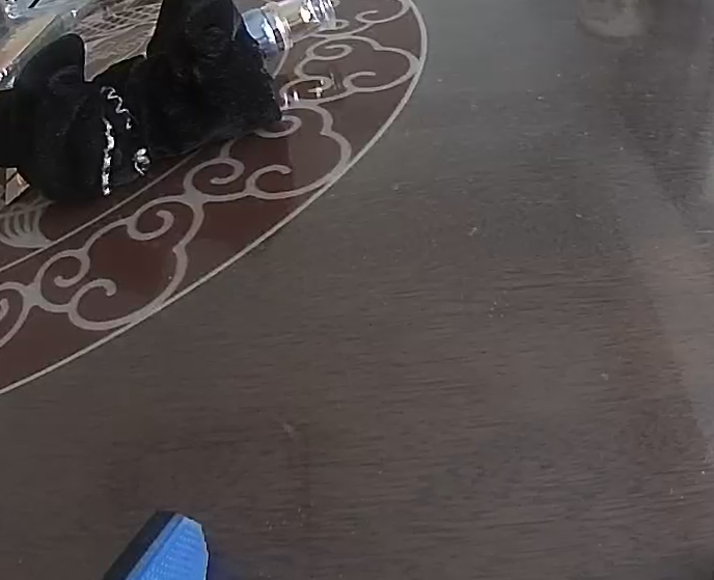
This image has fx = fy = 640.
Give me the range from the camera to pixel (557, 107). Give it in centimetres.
Somewhere near 20.7 centimetres.
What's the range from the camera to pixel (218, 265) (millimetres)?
Around 175 millimetres.
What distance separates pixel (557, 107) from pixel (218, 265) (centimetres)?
Approximately 12.4 centimetres.
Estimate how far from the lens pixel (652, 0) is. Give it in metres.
Somewhere near 0.268 metres.
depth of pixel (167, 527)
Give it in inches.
Maybe 4.3 inches.
